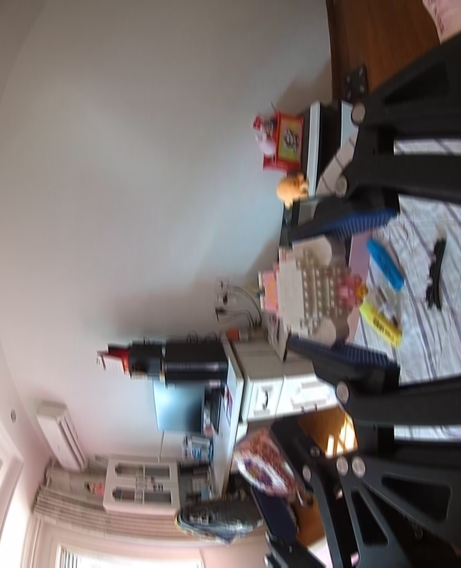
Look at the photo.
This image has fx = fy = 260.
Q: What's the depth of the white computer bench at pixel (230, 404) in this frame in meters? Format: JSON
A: {"estimate_m": 1.34}
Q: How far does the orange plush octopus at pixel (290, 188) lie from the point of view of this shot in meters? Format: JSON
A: {"estimate_m": 1.26}
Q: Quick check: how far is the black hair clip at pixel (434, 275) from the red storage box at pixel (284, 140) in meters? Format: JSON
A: {"estimate_m": 1.28}
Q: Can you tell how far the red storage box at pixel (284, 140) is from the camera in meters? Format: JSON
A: {"estimate_m": 1.26}
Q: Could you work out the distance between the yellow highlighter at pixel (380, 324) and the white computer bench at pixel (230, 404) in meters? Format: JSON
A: {"estimate_m": 1.19}
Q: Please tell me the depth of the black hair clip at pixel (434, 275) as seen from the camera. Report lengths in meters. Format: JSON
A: {"estimate_m": 0.26}
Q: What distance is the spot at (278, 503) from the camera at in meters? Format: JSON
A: {"estimate_m": 0.13}
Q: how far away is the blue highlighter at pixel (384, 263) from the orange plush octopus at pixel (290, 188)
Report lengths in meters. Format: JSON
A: {"estimate_m": 1.02}
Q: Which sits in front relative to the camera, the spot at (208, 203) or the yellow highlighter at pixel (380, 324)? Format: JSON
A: {"estimate": "yellow highlighter at pixel (380, 324)"}
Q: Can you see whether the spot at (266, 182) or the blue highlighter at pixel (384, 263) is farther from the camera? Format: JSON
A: {"estimate": "spot at (266, 182)"}
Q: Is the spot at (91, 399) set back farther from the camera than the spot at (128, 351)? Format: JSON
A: {"estimate": true}
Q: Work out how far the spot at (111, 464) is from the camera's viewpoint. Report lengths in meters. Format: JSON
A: {"estimate_m": 1.86}
